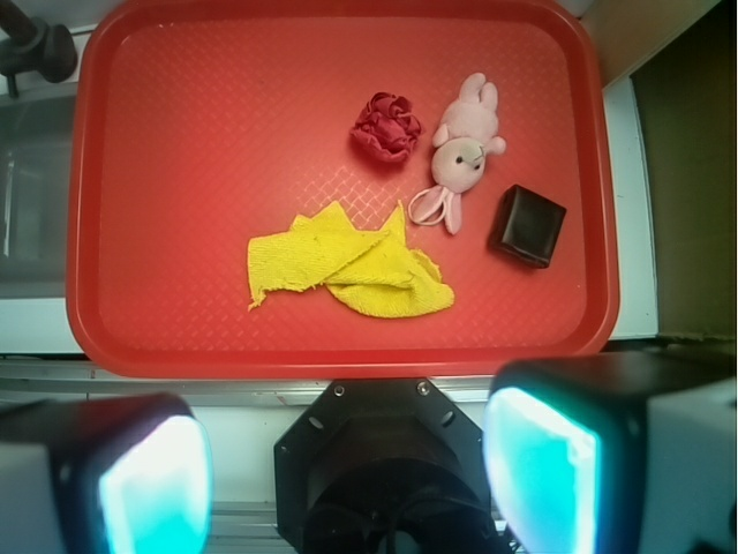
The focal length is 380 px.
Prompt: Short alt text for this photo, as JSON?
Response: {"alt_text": "A plush bunny, a yellow cloth, a dark block and a crumpled red item on a red tray"}

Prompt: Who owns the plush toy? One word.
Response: Unknown

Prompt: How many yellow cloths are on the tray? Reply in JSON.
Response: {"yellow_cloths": 1}

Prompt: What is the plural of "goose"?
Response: The plural of "goose" is "geese".

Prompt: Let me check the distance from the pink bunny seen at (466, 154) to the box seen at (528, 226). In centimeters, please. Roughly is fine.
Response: 7 cm

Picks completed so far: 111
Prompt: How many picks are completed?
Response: So far, 111 picks are completed.

